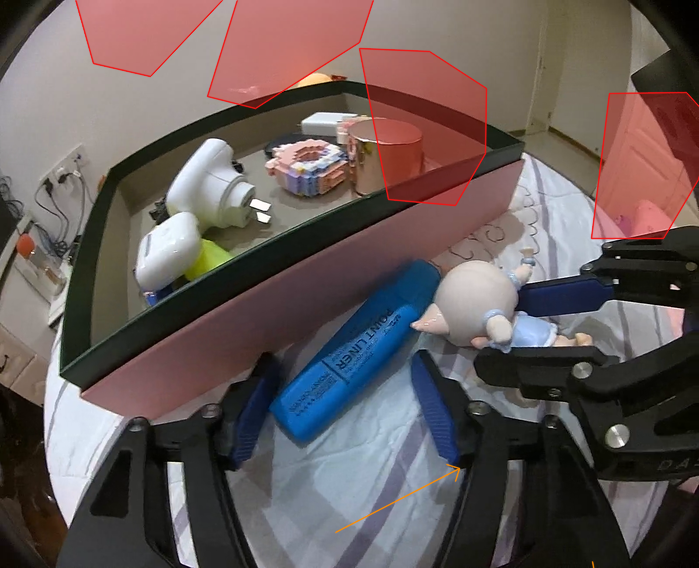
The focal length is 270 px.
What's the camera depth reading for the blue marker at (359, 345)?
Roughly 11 cm.
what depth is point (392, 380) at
Roughly 11 cm.
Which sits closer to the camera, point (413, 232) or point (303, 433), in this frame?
Point (303, 433).
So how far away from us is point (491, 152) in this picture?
Roughly 12 cm.
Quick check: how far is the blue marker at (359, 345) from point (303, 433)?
Roughly 4 cm.
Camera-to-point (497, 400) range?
Roughly 10 cm.
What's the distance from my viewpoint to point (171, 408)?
Roughly 10 cm.
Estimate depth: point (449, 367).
Roughly 11 cm.
